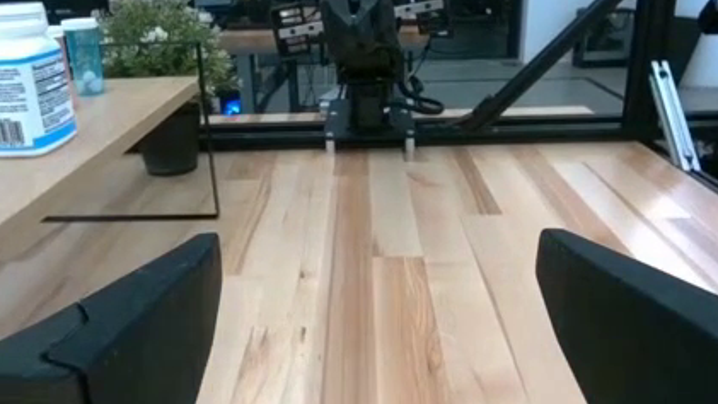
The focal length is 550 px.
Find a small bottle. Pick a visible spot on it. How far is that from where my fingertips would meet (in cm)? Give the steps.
Where the fingertips would meet: pixel (378, 257), depth: about 11.0 cm
Small bottle: pixel (12, 60), depth: about 29.2 cm
Forward = object depth - fingertip depth = 29.2 - 11.0 = 18.2 cm
Right of the fingertips: about -17.8 cm
Down from the fingertips: about -7.2 cm
Straight-line distance = sqrt(forward^2 + right^2 + down^2) = sqrt(18.2^2 + (-17.8)^2 + (-7.2)^2) = 26.5 cm
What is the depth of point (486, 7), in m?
2.205
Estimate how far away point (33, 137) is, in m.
0.308
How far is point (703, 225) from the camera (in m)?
0.501
